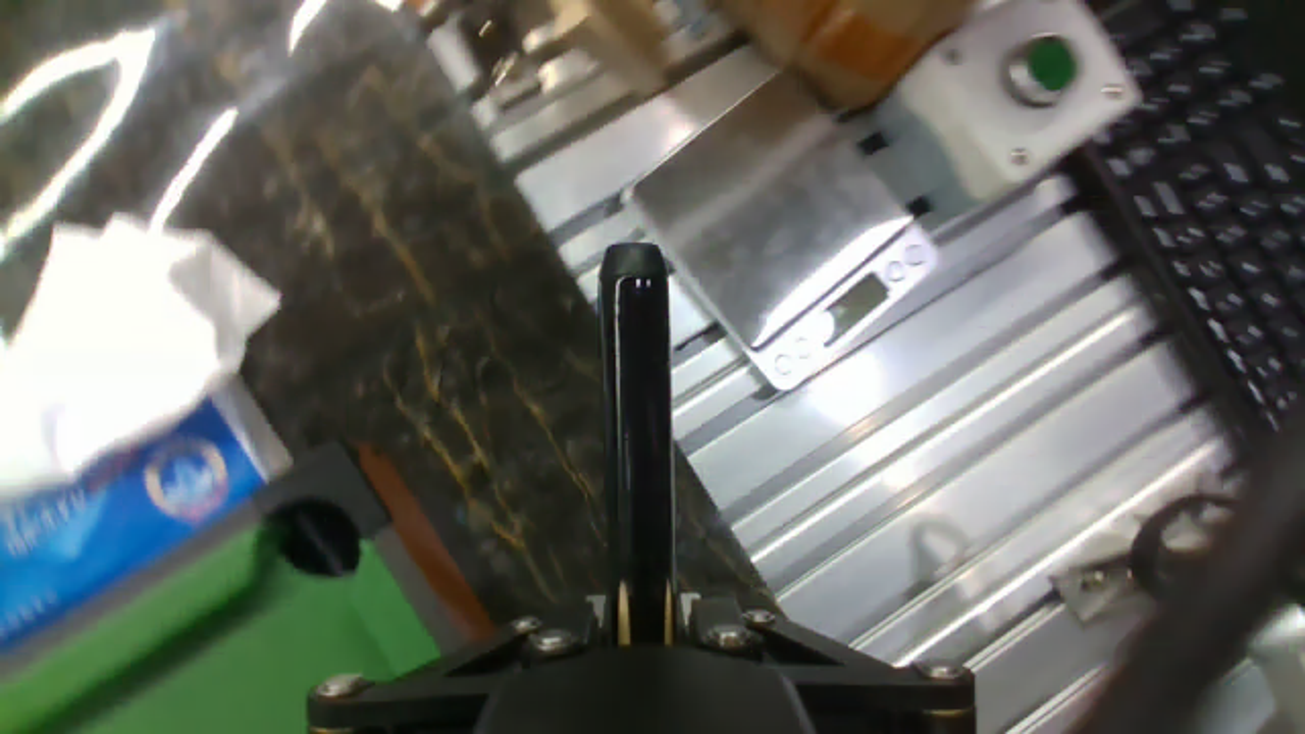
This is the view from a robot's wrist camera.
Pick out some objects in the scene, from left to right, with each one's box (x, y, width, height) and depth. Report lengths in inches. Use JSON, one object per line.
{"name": "white tissue", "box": [0, 216, 279, 286], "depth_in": 14.5}
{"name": "blue tissue pack", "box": [0, 402, 263, 250], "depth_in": 14.3}
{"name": "green plastic box", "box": [0, 524, 438, 210], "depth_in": 14.2}
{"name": "silver digital scale", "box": [626, 73, 310, 316], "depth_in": 17.3}
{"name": "black keyboard", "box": [1077, 0, 228, 430], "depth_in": 17.7}
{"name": "black cable", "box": [1128, 493, 108, 106], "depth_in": 16.3}

